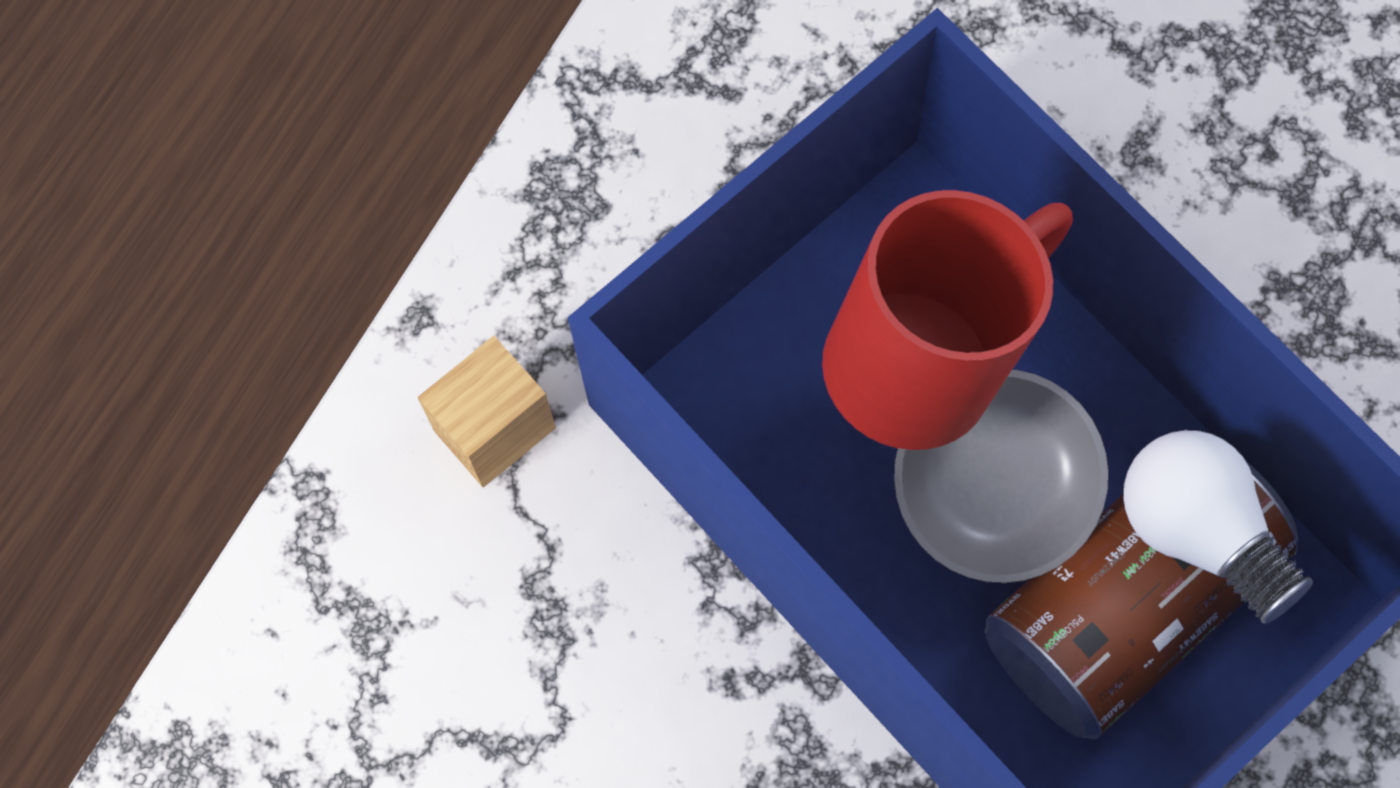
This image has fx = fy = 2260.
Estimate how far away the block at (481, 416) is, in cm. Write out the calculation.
Actual size: about 4.6 cm
Endpoints: (446, 445), (530, 376)
Size in pixels = sqrt((530 - 446)^2 + (445 - 376)^2) = 109 px
Distance = focal length * actual size / size in pixels = 2260 * 4.6 / 109 = 95.4 cm
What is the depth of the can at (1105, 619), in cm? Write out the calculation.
Actual size: about 8.5 cm
Endpoints: (1026, 693), (1172, 557)
Size in pixels = sqrt((1172 - 1026)^2 + (693 - 557)^2) = 200 px
Distance = focal length * actual size / size in pixels = 2260 * 8.5 / 200 = 96.0 cm
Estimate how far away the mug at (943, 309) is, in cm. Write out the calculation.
Actual size: about 10.8 cm
Endpoints: (882, 443), (994, 201)
Size in pixels = sqrt((994 - 882)^2 + (443 - 201)^2) = 267 px
Distance = focal length * actual size / size in pixels = 2260 * 10.8 / 267 = 91.4 cm
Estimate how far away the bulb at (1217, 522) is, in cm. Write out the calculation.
Actual size: about 8.2 cm
Endpoints: (1143, 449), (1296, 601)
Size in pixels = sqrt((1296 - 1143)^2 + (601 - 449)^2) = 216 px
Distance = focal length * actual size / size in pixels = 2260 * 8.2 / 216 = 85.8 cm
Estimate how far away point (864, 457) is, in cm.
99.0
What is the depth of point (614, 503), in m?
0.99
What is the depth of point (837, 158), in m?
0.96
